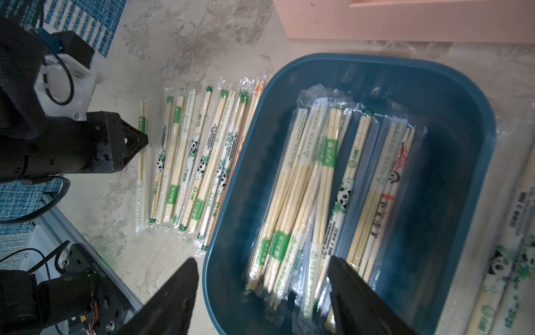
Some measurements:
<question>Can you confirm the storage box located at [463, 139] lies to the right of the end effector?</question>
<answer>yes</answer>
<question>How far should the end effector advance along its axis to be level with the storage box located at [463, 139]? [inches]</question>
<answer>2.4in</answer>
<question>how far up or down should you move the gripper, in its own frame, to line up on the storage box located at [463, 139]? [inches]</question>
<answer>up 1.8in</answer>
